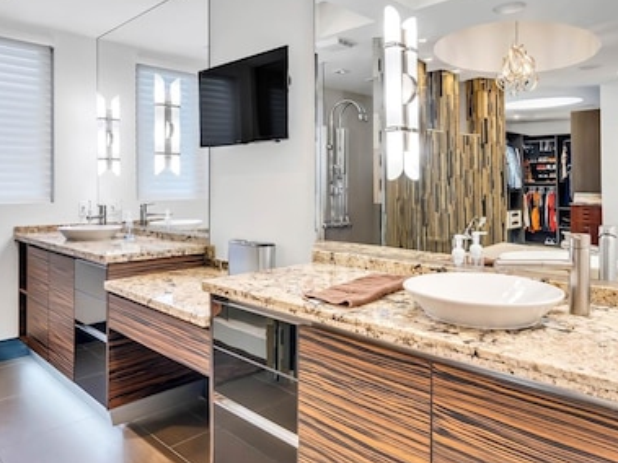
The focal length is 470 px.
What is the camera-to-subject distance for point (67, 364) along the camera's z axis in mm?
2976

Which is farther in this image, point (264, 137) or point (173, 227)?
point (173, 227)

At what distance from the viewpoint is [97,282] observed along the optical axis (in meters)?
2.70

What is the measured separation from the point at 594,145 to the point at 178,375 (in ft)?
8.08

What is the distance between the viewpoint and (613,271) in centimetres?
147

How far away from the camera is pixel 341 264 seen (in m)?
2.19

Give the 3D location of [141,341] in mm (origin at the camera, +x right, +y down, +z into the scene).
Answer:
(-820, 529, 2329)

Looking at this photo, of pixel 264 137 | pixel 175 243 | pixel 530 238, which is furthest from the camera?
pixel 175 243

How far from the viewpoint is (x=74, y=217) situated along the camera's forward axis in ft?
12.9

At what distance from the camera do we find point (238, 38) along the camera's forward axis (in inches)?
103

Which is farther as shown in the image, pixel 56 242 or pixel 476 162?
pixel 56 242

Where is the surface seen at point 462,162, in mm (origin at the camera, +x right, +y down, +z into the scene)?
(595, -274, 1801)

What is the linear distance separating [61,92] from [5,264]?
1.44m

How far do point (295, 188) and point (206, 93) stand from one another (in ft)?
3.03

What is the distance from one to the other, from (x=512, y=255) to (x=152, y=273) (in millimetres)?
1969

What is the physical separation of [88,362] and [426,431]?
225 cm

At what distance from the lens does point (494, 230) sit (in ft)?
5.65

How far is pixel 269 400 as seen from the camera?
167 cm

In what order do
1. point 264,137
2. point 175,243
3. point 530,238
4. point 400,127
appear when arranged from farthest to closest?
1. point 175,243
2. point 264,137
3. point 400,127
4. point 530,238

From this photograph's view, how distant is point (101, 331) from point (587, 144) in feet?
8.24

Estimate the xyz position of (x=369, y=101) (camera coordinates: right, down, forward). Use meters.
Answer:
(0.28, -0.60, 2.11)

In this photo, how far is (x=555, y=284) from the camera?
5.14 feet
